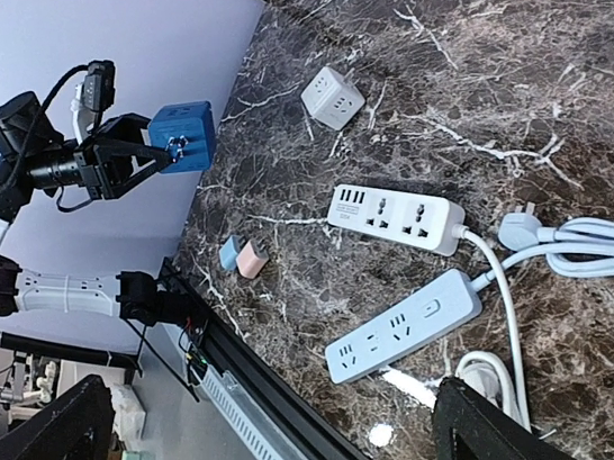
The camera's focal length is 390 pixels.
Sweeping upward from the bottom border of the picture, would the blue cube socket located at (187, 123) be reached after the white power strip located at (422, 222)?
yes
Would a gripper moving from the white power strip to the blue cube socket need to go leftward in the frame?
yes
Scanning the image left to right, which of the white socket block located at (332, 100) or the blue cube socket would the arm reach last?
the white socket block
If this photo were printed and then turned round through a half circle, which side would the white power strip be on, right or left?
left
